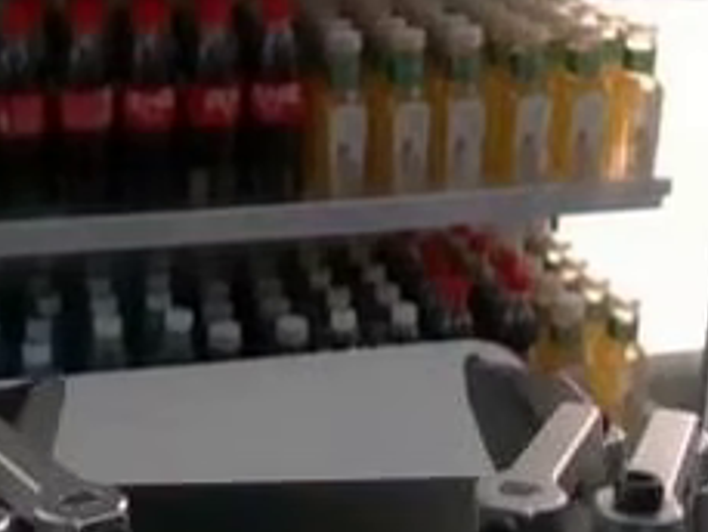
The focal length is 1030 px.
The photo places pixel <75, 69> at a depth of 41.9 inches.
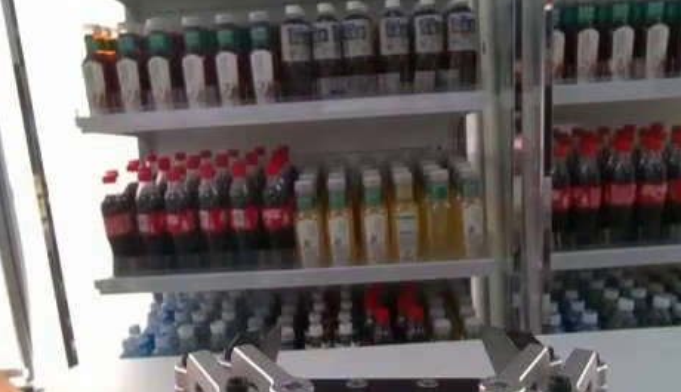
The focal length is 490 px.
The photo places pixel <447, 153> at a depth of 52.3 inches.
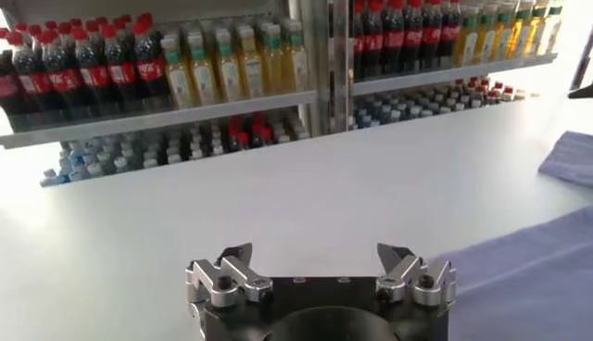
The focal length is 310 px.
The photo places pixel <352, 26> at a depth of 32.4 inches.
